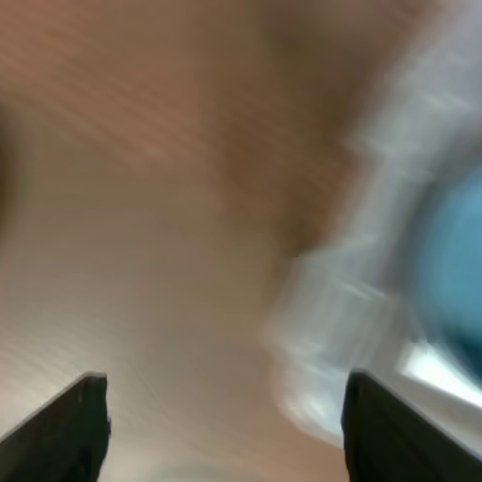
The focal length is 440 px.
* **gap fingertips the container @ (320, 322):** 26.3 centimeters
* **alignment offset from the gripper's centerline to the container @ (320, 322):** right: 8.4 centimeters / down: 13.5 centimeters
